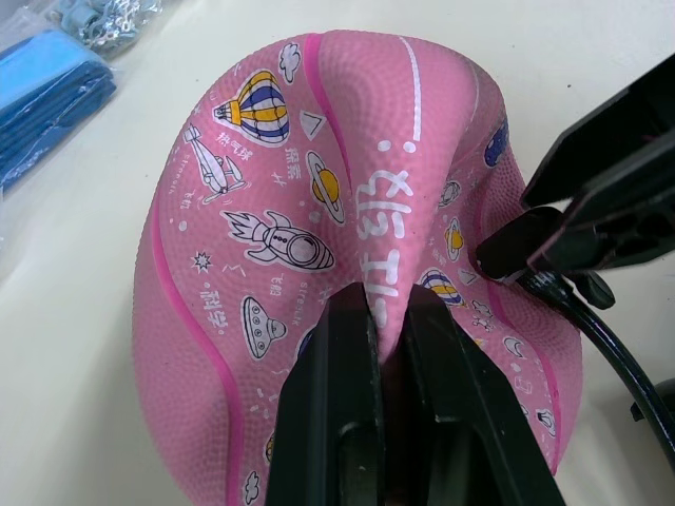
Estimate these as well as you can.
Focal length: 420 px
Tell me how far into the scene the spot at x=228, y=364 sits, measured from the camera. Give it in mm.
112 mm
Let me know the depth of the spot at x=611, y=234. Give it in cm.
11.6 cm
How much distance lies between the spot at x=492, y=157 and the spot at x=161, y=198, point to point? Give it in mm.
116 mm
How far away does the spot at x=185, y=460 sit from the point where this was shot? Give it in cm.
11.0 cm
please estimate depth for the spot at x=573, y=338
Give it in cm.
14.2 cm
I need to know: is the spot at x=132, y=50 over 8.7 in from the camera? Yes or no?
yes
